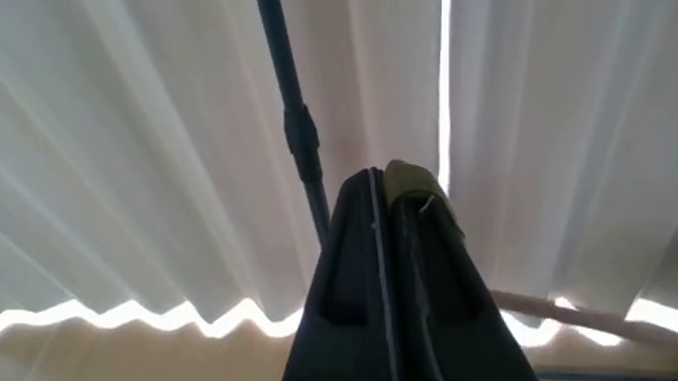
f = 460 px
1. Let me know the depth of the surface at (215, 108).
The camera is separated from the surface at (215, 108) by 70.1 centimetres.
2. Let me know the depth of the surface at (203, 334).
The camera is separated from the surface at (203, 334) by 126.9 centimetres.
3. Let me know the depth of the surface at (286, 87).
The camera is separated from the surface at (286, 87) by 43.4 centimetres.
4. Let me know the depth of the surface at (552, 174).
The camera is separated from the surface at (552, 174) by 72.3 centimetres.
